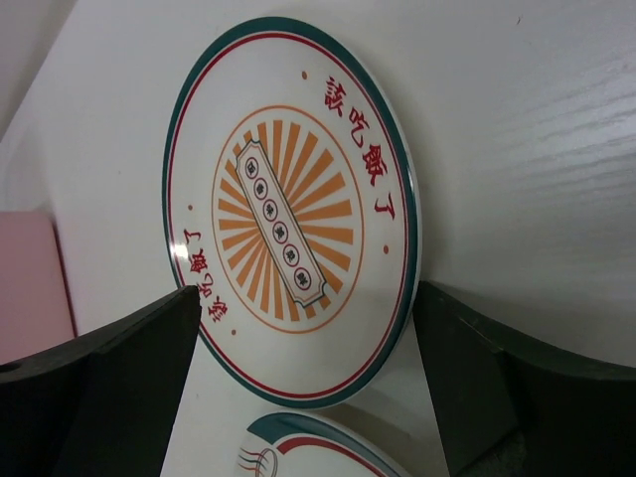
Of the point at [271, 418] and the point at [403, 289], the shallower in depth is the point at [403, 289].
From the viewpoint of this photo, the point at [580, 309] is 5 in away.
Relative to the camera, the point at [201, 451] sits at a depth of 12 in.
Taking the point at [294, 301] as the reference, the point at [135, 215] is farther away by 5 in.
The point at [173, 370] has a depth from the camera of 5 in.
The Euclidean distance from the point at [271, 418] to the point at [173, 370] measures 4 in.
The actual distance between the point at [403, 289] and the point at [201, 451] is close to 10 in.
